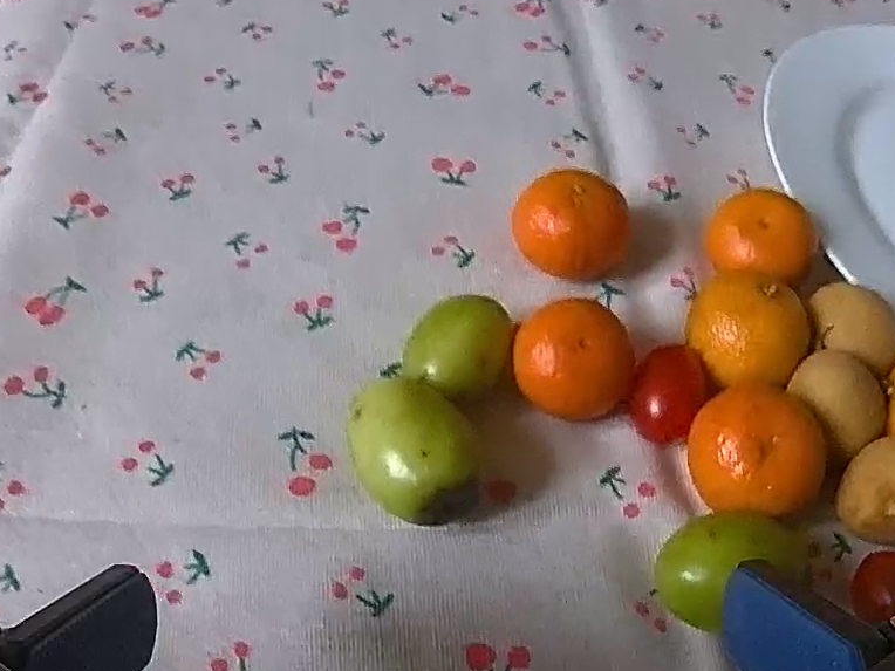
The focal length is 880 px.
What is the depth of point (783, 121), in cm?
27.6
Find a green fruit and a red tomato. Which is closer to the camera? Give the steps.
Green fruit: at (411, 442), depth ≈ 18.4 cm
Red tomato: at (671, 378), depth ≈ 20.6 cm
Depths: 18.4 < 20.6
Closer to the camera: green fruit
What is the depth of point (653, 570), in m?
0.192
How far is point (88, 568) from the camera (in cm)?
18.3
